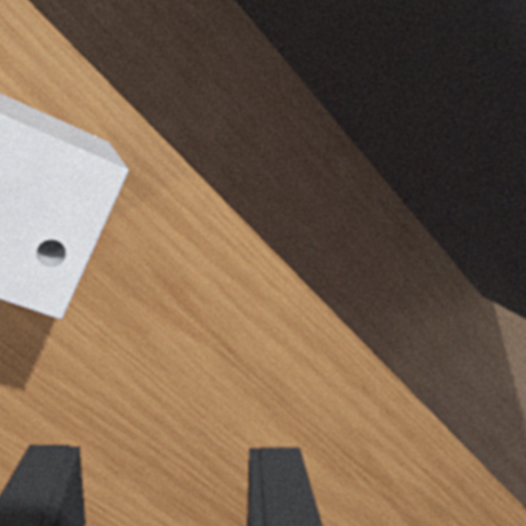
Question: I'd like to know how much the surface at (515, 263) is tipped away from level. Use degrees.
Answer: 90

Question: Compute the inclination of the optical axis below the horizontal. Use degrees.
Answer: 65

